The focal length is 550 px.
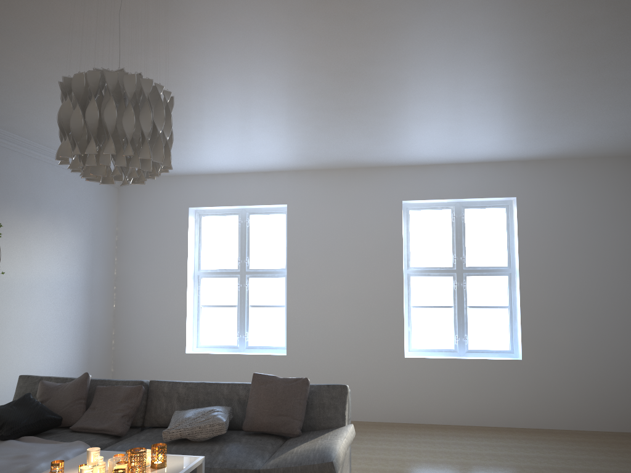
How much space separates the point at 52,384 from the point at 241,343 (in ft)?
8.66

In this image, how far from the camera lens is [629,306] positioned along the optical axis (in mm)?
5528

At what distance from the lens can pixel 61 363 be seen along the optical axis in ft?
18.3

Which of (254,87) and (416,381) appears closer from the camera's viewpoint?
(254,87)

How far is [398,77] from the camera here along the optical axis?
3604 millimetres

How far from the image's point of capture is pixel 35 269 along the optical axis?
5.23 metres

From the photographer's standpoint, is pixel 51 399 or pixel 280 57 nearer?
pixel 280 57

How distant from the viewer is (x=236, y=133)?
4852mm

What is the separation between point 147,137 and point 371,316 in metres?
4.59

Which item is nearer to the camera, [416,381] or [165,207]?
[416,381]

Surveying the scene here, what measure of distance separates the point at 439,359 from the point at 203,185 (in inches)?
132

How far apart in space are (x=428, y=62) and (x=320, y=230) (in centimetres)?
305

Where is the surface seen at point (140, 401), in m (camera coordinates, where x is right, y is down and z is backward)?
(-1.24, 1.11, -3.88)

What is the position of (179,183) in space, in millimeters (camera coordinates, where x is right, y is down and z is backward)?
(-1638, -736, -6556)

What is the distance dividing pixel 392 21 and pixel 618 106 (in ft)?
7.51

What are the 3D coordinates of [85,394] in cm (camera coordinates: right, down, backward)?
(-166, 108, -394)

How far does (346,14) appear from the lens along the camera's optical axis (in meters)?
2.79

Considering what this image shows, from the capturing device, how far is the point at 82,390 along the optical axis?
3943mm

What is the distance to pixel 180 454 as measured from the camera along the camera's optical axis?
3165 millimetres

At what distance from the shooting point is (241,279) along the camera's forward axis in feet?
21.4

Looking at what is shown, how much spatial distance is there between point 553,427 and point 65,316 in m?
5.13

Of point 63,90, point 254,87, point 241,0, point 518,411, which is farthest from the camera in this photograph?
point 518,411

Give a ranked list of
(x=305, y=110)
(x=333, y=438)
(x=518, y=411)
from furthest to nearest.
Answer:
(x=518, y=411)
(x=305, y=110)
(x=333, y=438)
